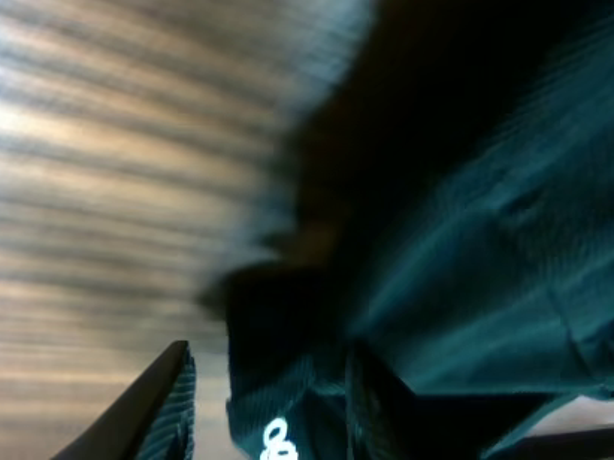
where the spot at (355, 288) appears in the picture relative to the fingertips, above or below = above
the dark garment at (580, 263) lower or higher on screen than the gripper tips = higher
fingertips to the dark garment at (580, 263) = 5 cm right, 3 cm up, 1 cm back
